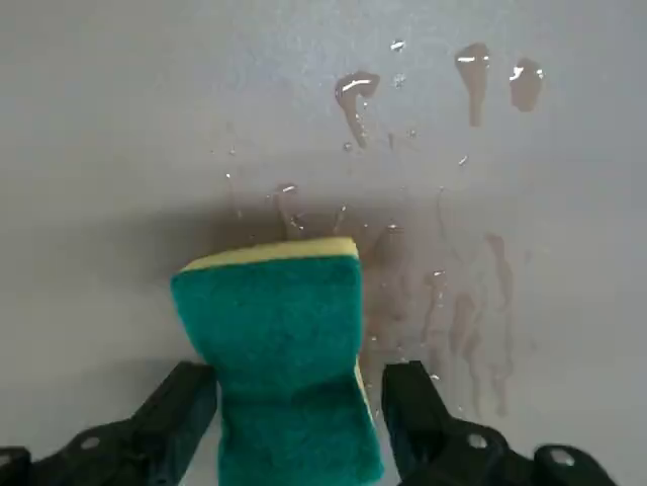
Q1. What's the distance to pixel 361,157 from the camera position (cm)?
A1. 15.5

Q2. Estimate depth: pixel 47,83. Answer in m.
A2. 0.147

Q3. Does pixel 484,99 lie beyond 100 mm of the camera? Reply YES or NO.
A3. YES

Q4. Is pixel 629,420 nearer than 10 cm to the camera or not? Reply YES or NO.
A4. NO

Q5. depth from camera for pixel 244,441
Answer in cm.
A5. 14.7

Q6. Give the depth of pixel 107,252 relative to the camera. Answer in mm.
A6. 163

